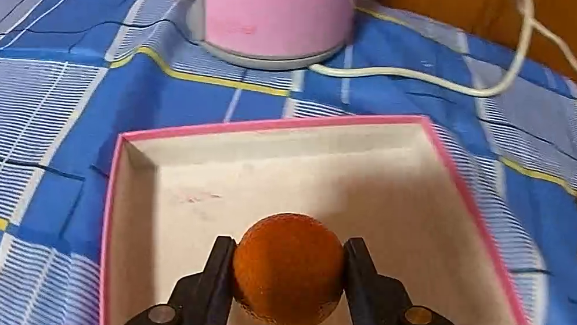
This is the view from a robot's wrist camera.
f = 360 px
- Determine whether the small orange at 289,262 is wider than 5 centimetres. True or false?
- false
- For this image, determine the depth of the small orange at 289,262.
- approx. 10.5 centimetres
